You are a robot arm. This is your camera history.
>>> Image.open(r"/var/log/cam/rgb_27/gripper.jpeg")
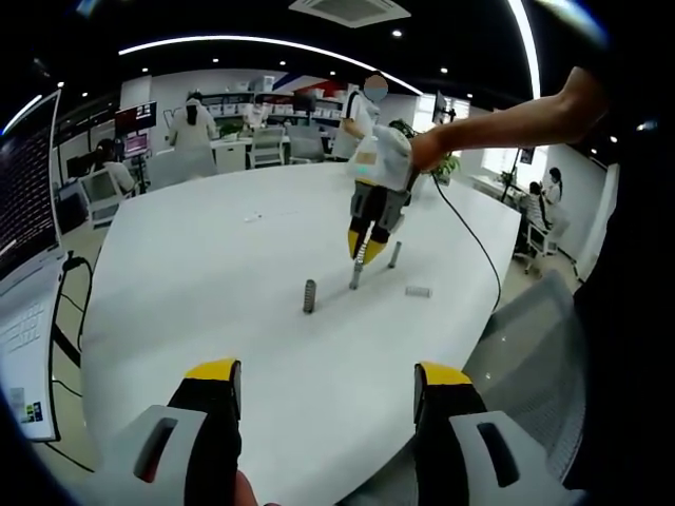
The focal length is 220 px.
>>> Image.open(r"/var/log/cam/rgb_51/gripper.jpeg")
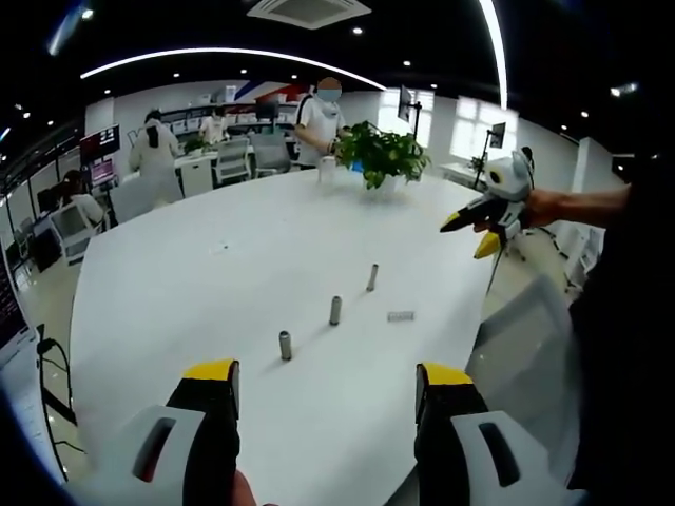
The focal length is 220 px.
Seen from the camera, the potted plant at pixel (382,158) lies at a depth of seven hundred sixty millimetres.
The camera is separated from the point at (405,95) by one thousand six hundred thirty-two millimetres.
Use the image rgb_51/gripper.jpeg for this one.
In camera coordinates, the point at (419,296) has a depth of four hundred twenty-three millimetres.
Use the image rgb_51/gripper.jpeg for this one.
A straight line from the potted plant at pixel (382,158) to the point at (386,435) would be eight hundred thirty-one millimetres long.
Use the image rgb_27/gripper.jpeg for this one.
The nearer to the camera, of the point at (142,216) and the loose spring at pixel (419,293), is the loose spring at pixel (419,293).
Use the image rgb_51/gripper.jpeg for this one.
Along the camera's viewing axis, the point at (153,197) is nine hundred eight millimetres out.
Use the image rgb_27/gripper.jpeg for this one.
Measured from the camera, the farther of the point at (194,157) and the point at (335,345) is the point at (194,157).
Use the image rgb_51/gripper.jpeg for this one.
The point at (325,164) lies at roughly nine hundred ninety-five millimetres from the camera.
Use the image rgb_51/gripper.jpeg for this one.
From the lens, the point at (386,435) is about two hundred four millimetres away.
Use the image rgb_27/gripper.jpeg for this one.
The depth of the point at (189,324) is two hundred seventy-five millimetres.
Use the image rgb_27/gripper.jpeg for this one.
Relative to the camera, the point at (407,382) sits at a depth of two hundred forty-six millimetres.
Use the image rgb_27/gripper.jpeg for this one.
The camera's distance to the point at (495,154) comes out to three thousand seven hundred ninety-eight millimetres.
